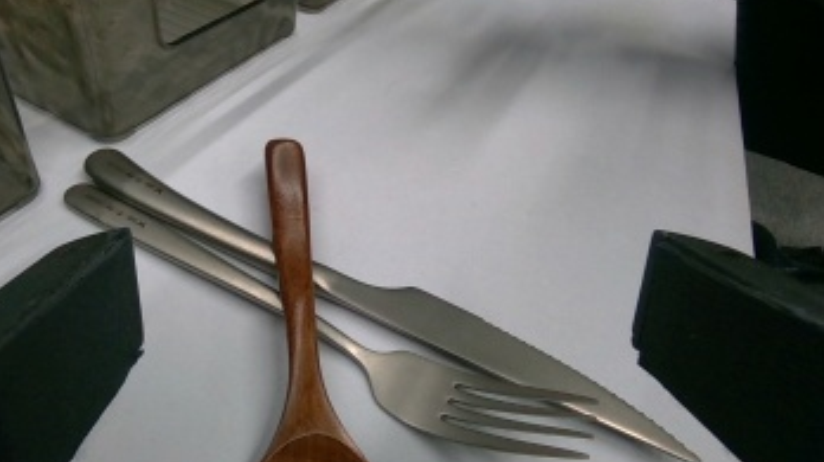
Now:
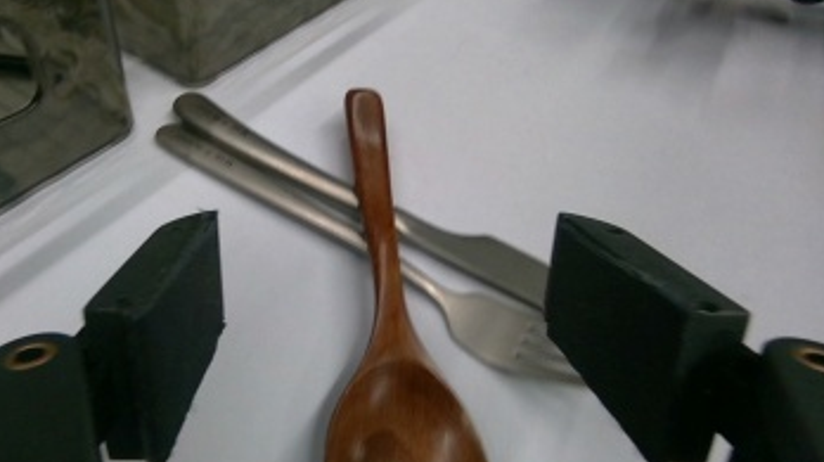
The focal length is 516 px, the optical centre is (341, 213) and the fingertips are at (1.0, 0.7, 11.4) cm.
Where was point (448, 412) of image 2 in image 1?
out of view
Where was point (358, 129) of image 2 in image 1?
[278, 181]
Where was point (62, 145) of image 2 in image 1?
out of view
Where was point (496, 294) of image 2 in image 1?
[421, 351]
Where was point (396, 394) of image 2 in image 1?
out of view
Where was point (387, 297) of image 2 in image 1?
[301, 365]
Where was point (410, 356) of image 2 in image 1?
[326, 430]
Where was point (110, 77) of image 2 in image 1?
[8, 137]
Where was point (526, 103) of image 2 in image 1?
[455, 145]
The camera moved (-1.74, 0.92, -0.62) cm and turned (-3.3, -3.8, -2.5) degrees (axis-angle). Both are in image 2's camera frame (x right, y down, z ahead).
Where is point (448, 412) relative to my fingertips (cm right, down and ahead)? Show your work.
Same point in image 1: out of view, so can't triangulate
Depth by eye: about 13.3 cm
Right of the camera = (x - centre x) * depth / focal length = (448 - 341) * 13.3 / 516 = 2.8 cm
Down from the camera = (y - centre y) * depth / focal length = (412 - 213) * 13.3 / 516 = 5.1 cm
Offset = (right, down, depth) - fingertips = (2.8, 5.1, 13.3) - (1.0, 0.7, 11.4) = (1.8, 4.4, 1.9) cm
Between the fingers? no
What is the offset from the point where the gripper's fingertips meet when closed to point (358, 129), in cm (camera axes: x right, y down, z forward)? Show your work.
Same point in image 1: (278, 181)
Lens distortion: small
With the camera's turn undone = (278, 181) rotated by (3.3, 3.8, 2.5) degrees = (314, 149)
Disparity in x = 314 - 358 = -44 px
Pixels from centre = 314 - 341 = -27 px
Depth = (focal length * move right - pixels from centre * move ahead) / disparity = (516 * (-1.74) - (-27) * (-0.62)) / (-44) = (-897.84 - 16.74) / (-44) = -914.58 / (-44) = 20.8 cm
Right of the camera = (x - centre x) * depth / focal length = (358 - 341) * 20.8 / 516 = 0.7 cm
Down from the camera = (y - centre y) * depth / focal length = (129 - 213) * 20.8 / 516 = -3.4 cm
Offset = (right, down, depth) - fingertips = (0.7, -3.4, 20.8) - (1.0, 0.7, 11.4) = (-0.3, -4.1, 9.4) cm
Between the fingers? no
